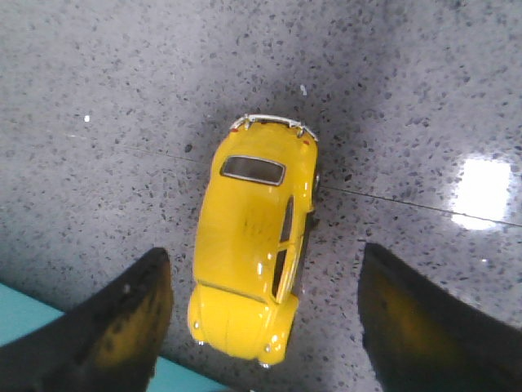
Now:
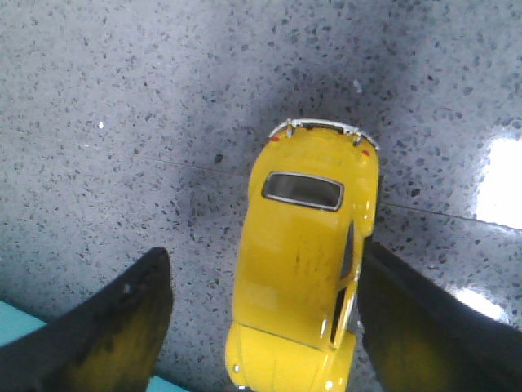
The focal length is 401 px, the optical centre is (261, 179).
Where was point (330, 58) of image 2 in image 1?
[282, 66]
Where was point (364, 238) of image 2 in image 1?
[306, 214]
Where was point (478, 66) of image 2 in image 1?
[396, 76]
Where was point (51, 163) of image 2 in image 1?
[40, 151]
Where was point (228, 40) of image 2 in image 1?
[200, 49]
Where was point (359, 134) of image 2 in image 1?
[301, 127]
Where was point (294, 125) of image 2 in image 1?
[250, 119]
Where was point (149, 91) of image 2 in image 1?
[131, 90]
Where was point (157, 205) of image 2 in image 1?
[133, 188]
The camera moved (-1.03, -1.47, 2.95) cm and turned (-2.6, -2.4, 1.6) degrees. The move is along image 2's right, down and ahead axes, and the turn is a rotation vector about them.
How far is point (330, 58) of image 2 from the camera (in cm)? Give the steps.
Same point in image 1: (282, 66)
Lens distortion: small
Corrected for the turn = (282, 66) rotated by (2.6, 2.4, -1.6) degrees = (296, 45)
Shift in x = 296 - 330 = -34 px
Pixels from centre = 296 - 261 = 35 px
Depth = (focal length * move right - pixels from centre * move ahead) / shift = (401 * (-1.03) - 35 * 2.95) / (-34) = (-413.03 - 103.25) / (-34) = -516.28 / (-34) = 15.2 cm
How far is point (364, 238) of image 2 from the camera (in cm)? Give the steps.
Same point in image 1: (306, 214)
Lens distortion: small
Corrected for the turn = (306, 214) rotated by (2.6, 2.4, -1.6) degrees = (324, 194)
Shift in y = 194 - 238 = -44 px
Pixels from centre = 194 - 179 = 15 px
Depth = (focal length * move down - pixels from centre * move ahead) / shift = (401 * (-1.47) - 15 * 2.95) / (-44) = (-589.47 - 44.25) / (-44) = -633.72 / (-44) = 14.4 cm
